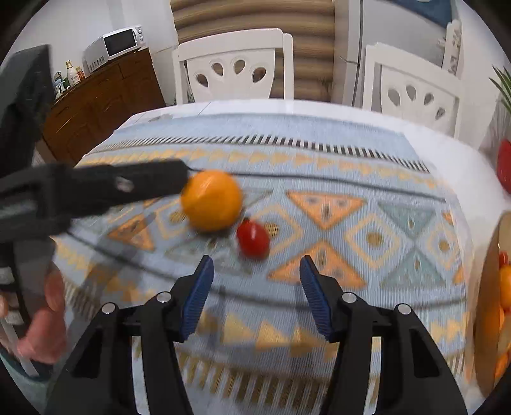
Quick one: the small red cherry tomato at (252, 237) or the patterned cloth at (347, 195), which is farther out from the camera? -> the patterned cloth
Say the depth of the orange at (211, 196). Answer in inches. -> 6.3 in
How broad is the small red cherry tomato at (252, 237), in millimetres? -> 26 mm
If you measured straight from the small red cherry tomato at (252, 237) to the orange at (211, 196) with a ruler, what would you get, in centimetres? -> 4.7 cm
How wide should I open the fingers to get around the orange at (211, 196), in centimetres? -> 5.3 cm
